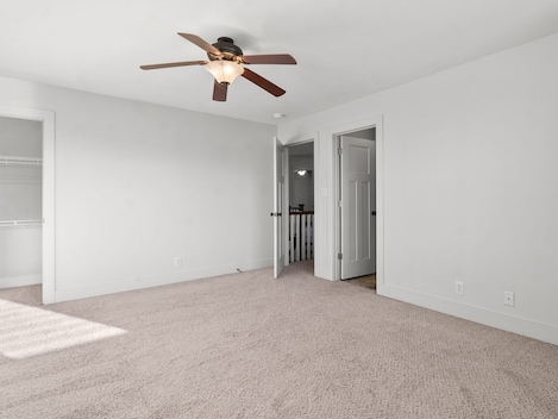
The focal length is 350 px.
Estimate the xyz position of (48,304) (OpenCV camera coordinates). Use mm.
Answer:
(-2447, 999, 3863)

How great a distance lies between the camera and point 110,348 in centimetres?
271

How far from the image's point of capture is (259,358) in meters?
2.48

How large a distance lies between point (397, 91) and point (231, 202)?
2.80 m

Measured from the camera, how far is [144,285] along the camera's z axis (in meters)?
4.49

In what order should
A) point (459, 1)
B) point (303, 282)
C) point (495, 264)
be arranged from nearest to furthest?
point (459, 1)
point (495, 264)
point (303, 282)

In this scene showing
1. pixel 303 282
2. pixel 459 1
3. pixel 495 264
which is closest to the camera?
pixel 459 1

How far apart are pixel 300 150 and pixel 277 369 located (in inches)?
257

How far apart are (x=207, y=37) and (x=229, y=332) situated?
2.36m

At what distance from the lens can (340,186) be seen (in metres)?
4.60

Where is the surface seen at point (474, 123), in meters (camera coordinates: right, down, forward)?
(1.77, -0.78, 3.03)

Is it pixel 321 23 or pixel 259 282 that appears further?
pixel 259 282

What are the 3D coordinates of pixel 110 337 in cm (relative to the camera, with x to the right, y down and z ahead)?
(-136, 103, 292)

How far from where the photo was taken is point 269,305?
12.1 ft

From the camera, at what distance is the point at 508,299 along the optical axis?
2.85m

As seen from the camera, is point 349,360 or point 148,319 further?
point 148,319

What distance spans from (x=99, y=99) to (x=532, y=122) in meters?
4.41

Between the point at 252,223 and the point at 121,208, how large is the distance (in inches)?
74.3

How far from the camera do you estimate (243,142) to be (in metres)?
5.31

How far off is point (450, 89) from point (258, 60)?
1.95m

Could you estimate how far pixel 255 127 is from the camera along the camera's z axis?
214 inches

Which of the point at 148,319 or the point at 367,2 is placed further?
the point at 148,319

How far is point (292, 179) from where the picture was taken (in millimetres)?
10213
